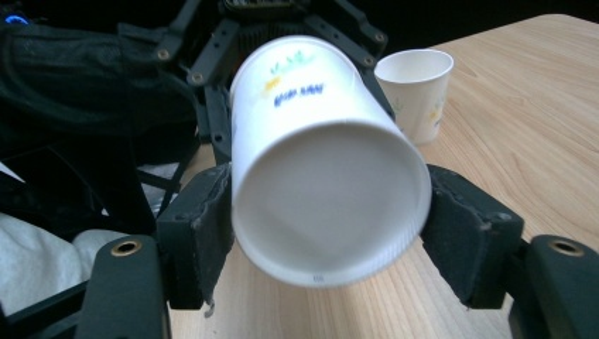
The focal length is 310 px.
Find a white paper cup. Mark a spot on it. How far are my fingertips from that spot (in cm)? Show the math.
Where the fingertips would meet: pixel (323, 187), depth ≈ 11.2 cm
White paper cup: pixel (331, 180), depth ≈ 9.0 cm
Ahead = object depth - fingertip depth = 9.0 - 11.2 = -2.2 cm
Right of the fingertips ≈ 0.1 cm
Down from the fingertips ≈ -0.3 cm
Straight-line distance = √(ahead² + right² + down²) = √((-2.2)² + 0.1² + (-0.3)²) = 2.2 cm
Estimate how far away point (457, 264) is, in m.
0.076
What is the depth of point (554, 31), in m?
0.440
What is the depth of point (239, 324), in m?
0.230
